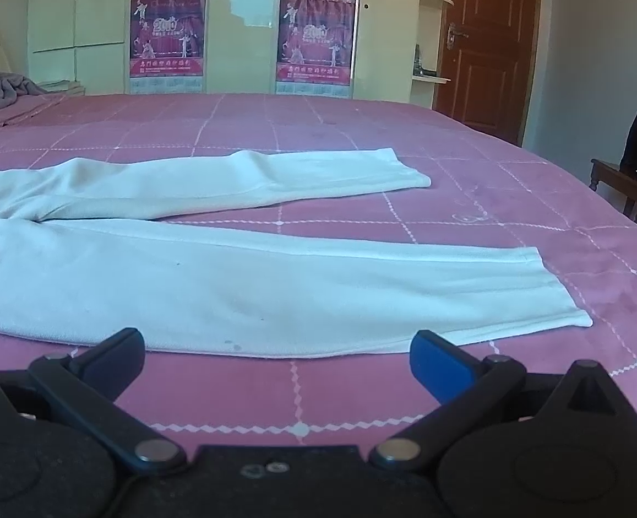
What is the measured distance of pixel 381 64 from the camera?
2022 mm

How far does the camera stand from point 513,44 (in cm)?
250.6

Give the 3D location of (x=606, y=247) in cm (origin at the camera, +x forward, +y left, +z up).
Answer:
(50.3, -43.2, 1.0)

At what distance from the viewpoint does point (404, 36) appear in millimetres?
1960

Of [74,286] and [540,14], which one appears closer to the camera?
[74,286]

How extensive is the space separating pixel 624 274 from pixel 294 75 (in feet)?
6.26

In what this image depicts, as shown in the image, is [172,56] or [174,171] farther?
[172,56]

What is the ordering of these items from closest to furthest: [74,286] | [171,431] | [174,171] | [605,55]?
[171,431], [74,286], [174,171], [605,55]

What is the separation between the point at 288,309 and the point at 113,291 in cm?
15.5

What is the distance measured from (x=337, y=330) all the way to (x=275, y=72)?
6.395 ft

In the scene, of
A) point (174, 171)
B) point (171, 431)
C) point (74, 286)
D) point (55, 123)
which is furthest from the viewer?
point (55, 123)

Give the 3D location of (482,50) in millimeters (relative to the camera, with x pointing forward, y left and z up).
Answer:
(2511, -1209, 1463)

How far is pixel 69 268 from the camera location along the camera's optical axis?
1.146 ft

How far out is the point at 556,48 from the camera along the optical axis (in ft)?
7.89

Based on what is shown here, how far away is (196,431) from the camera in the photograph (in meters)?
0.22

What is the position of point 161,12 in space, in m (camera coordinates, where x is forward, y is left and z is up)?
(1.694, 0.775, 1.243)

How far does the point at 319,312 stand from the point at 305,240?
0.422ft

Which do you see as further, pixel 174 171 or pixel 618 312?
pixel 174 171

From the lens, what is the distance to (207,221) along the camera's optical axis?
0.48m

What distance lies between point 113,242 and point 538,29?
3296 mm

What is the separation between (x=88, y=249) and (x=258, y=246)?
0.18m

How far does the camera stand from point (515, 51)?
2.54 metres

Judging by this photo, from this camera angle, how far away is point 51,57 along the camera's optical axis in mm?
1669
